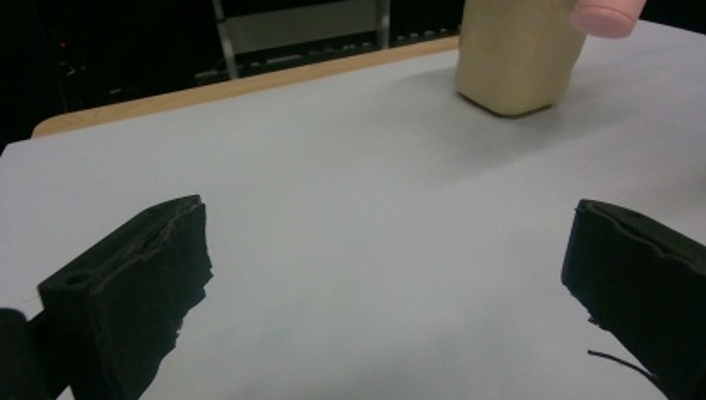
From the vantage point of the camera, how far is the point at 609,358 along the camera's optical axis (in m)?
0.164

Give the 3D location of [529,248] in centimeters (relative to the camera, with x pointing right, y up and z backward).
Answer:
(10.2, -2.8, -21.4)

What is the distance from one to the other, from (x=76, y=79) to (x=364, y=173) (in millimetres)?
1556

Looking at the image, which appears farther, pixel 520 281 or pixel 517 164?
pixel 517 164

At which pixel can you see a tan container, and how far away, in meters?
[520,50], 0.289 meters

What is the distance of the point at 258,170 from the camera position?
0.279 m

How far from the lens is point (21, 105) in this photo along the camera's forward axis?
1055 millimetres

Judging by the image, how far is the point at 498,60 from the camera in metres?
0.304

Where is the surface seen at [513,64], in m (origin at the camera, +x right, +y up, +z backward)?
(0.129, 0.109, -0.297)

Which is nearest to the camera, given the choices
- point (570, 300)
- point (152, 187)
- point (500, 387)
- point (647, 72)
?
point (500, 387)

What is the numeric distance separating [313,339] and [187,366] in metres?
0.057

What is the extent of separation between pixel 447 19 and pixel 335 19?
833mm

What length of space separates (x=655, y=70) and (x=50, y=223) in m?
0.581

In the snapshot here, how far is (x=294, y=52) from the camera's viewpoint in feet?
5.595

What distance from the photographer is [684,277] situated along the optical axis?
2.44 inches

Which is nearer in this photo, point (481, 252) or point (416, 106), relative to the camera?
point (481, 252)

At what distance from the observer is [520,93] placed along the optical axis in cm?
31.1

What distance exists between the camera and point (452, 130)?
31.7cm
